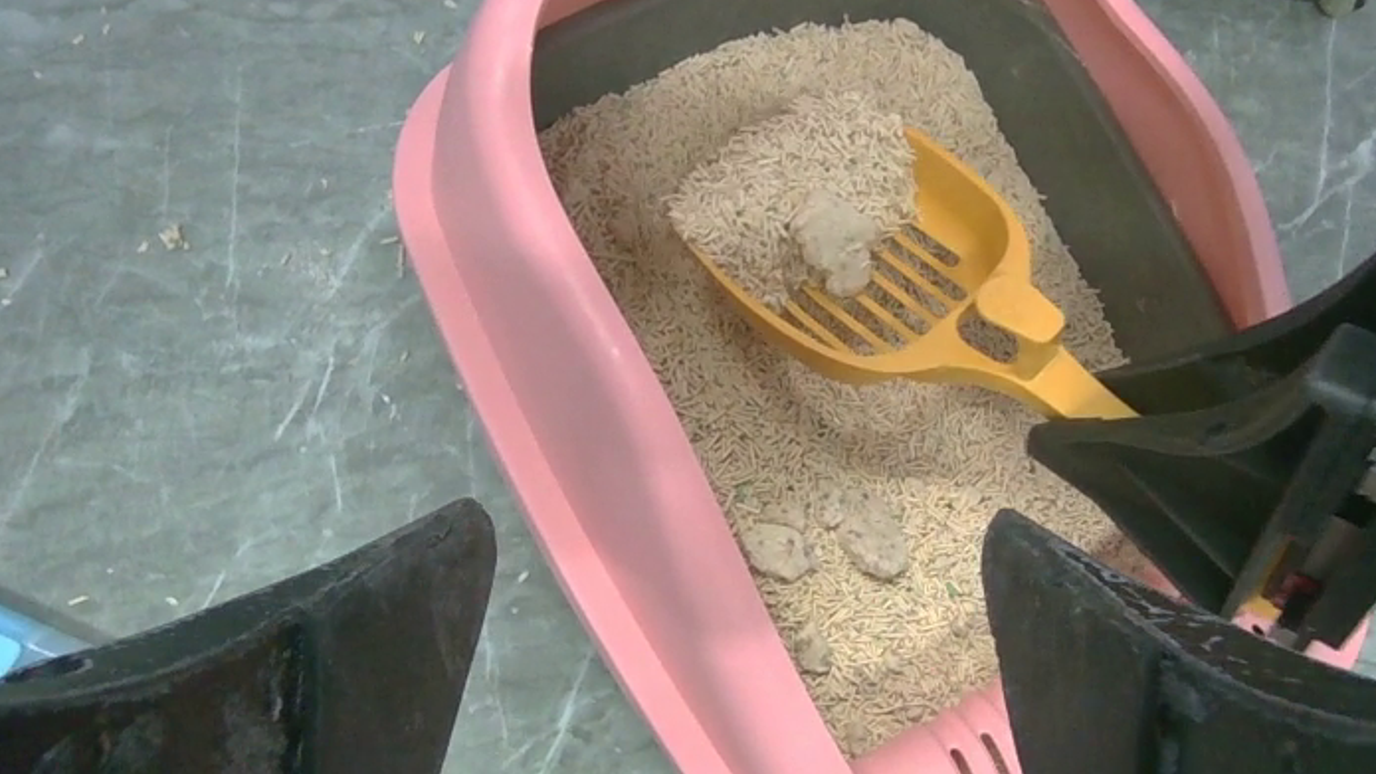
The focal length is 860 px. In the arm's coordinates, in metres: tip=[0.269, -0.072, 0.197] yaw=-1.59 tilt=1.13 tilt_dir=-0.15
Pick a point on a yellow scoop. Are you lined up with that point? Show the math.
Yellow scoop: pixel (949, 270)
Where the gripper would land, going straight down: (662, 550)
Gap right in the image ≈ 0.109 m
Gap up in the image ≈ 0.110 m
Image right, in the arm's axes = (cos(yaw), sin(yaw)) = (cos(-1.59), sin(-1.59)) = (-0.019, -1.000)
Image up, in the arm's axes = (-sin(yaw), cos(yaw)) = (1.000, -0.019)
Move = gap right × image right + gap up × image up = 0.109 × (-0.019, -1.000) + 0.110 × (1.000, -0.019) = (0.108, -0.111) m
New position = tip + move = (0.269, -0.072) + (0.108, -0.111) = (0.377, -0.183) m
Distance to move = √(0.108² + (-0.111)²) = 0.155 m
Lined up (within 0.02 m)? 0.155 ≥ 0.02, so no
